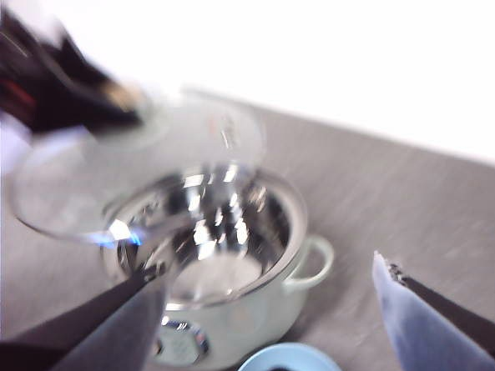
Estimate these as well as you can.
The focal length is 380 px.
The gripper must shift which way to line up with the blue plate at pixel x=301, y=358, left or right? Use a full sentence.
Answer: To line up with the blue plate at pixel x=301, y=358, the gripper must shift right.
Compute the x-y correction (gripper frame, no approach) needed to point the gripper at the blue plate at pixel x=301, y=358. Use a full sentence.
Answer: To line the gripper up with the blue plate at pixel x=301, y=358 in its own frame, it should move 3.1 centimeters to the right and 23.5 centimeters down.
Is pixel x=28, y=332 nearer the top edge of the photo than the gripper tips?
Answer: No.
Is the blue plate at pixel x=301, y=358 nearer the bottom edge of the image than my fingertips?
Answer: Yes.
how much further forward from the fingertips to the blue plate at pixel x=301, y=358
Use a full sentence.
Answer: The forward offset of the blue plate at pixel x=301, y=358 from the gripper's fingertips along the tool axis is 20.1 centimeters.
